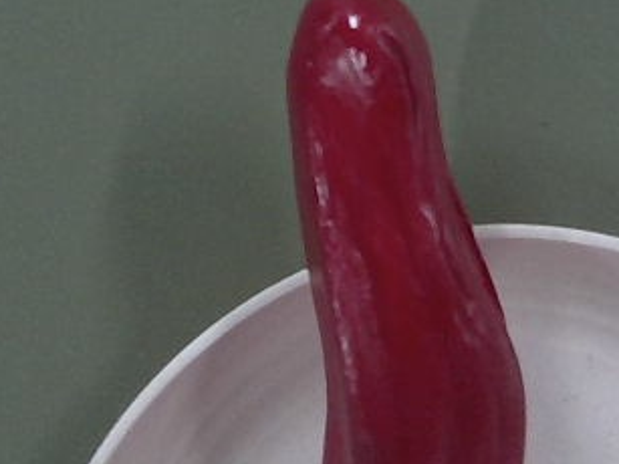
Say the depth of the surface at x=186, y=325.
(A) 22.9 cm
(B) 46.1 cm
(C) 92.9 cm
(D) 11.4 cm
(A) 22.9 cm
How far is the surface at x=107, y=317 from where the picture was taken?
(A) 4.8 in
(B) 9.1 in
(B) 9.1 in
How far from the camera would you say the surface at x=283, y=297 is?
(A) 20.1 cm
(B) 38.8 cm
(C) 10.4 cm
(A) 20.1 cm
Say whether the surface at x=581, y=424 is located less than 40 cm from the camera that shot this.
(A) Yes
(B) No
(A) Yes
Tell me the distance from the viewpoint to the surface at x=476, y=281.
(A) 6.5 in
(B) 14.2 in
(A) 6.5 in
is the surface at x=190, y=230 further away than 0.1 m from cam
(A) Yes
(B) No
(A) Yes
